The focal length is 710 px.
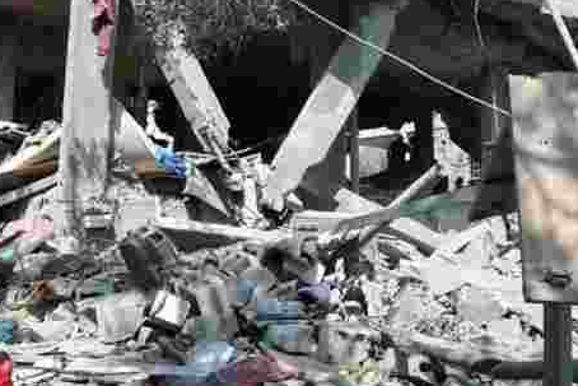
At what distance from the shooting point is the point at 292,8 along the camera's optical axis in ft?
29.6

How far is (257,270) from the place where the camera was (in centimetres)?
577

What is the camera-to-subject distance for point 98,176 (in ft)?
24.9

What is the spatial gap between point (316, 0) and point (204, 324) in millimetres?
5687

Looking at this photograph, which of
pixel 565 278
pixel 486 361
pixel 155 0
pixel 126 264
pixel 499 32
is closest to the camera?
pixel 565 278

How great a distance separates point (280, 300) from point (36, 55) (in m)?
7.46

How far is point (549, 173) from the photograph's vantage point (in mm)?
2494

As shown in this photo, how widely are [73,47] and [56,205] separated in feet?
6.00

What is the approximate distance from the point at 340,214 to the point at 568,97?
4720mm

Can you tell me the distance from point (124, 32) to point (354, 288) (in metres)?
4.71

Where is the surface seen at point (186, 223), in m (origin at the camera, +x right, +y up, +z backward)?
(-1.03, -0.31, -7.05)

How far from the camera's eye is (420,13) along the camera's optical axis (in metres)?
10.3

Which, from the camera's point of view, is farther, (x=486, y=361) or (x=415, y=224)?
(x=415, y=224)

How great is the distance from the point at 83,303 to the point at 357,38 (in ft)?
15.2

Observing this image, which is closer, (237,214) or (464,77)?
(237,214)

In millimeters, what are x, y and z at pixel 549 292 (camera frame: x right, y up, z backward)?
(774, -312, -2322)

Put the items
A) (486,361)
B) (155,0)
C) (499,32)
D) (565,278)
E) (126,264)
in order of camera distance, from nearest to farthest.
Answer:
(565,278), (486,361), (126,264), (155,0), (499,32)

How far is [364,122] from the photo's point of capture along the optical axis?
15.9m

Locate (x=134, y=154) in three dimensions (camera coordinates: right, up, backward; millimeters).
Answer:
(-1750, 436, -7908)

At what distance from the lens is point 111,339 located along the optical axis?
4.91 m

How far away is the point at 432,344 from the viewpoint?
4614 mm

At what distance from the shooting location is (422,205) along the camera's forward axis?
290 cm

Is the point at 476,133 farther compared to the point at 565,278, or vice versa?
the point at 476,133
